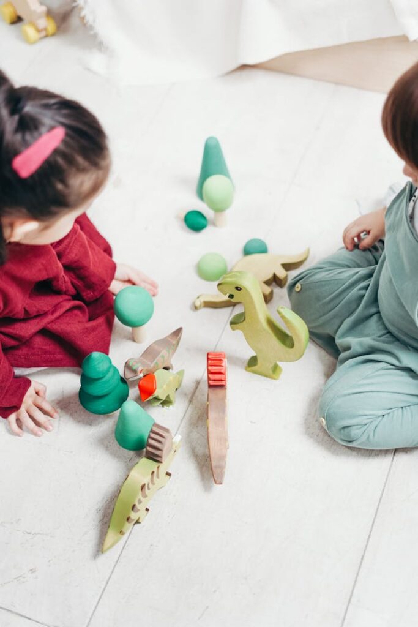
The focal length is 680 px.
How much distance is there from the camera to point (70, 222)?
802mm

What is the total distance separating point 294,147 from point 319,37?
0.68 ft

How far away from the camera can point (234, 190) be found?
1238 millimetres

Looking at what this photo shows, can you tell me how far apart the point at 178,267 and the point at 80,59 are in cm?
59

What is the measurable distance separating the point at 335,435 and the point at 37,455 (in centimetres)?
43

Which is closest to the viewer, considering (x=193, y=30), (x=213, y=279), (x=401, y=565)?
(x=401, y=565)

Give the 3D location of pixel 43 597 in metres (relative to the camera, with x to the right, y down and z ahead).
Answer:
(-0.22, 0.37, 0.89)

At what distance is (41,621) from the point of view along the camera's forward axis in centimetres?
87

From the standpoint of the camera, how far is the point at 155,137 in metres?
1.33

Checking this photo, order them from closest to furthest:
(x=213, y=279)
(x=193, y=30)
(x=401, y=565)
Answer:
(x=401, y=565) < (x=213, y=279) < (x=193, y=30)

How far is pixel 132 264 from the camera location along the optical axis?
117cm

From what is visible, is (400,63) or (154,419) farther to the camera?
(400,63)

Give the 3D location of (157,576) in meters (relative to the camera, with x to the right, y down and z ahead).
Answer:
(-0.07, 0.35, 0.89)

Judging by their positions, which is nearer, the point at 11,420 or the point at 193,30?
the point at 11,420

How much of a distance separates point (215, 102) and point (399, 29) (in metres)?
0.37

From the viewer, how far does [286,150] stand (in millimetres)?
1281

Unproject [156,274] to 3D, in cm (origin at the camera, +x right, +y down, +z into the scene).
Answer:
(-9, -7, 115)

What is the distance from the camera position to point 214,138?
3.73 feet

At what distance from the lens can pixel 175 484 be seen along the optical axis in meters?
0.95

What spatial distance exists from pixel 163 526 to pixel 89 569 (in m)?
0.11

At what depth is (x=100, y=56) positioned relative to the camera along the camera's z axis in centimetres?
142

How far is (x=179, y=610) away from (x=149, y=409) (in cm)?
28

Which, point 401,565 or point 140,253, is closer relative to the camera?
point 401,565
